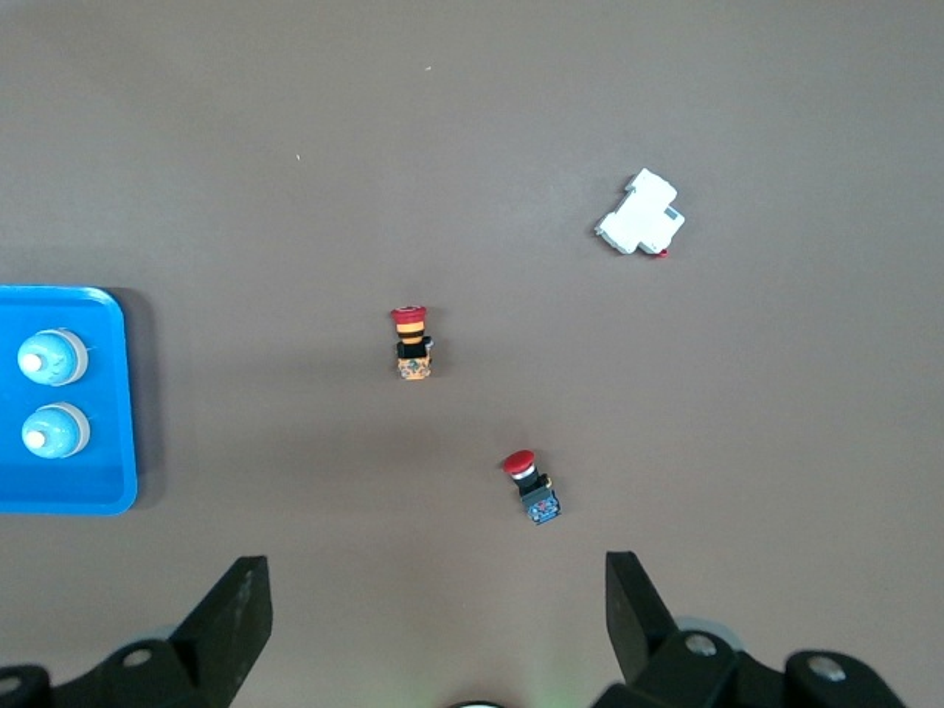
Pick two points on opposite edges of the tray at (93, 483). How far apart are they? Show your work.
Real size ≈ 26.3 cm
Edges: (68, 286), (68, 514)
Apparent size = 514 − 286 = 228 px
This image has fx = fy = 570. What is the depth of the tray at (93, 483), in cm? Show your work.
Depth = focal length × real size / apparent size = 570 × 26.3 / 228 = 65.8 cm
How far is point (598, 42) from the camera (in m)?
0.585
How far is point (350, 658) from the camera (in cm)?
71.0
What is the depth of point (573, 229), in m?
0.616
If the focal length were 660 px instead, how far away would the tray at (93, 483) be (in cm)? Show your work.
Depth = focal length × real size / apparent size = 660 × 26.3 / 228 = 76.1 cm
